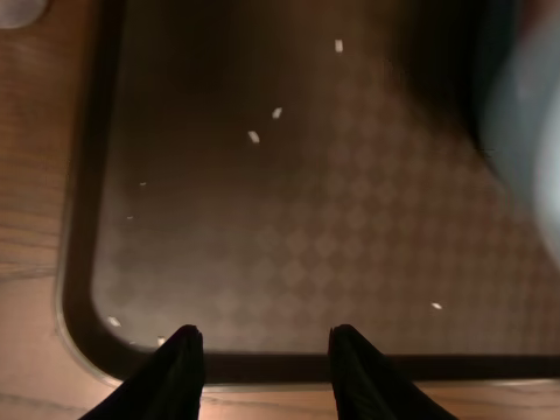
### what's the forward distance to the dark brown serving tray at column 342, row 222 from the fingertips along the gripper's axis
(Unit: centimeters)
Looks like 12.2 cm.

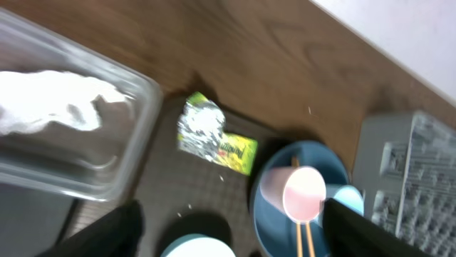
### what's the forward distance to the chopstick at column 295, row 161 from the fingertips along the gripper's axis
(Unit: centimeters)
Looks like 27.0 cm.

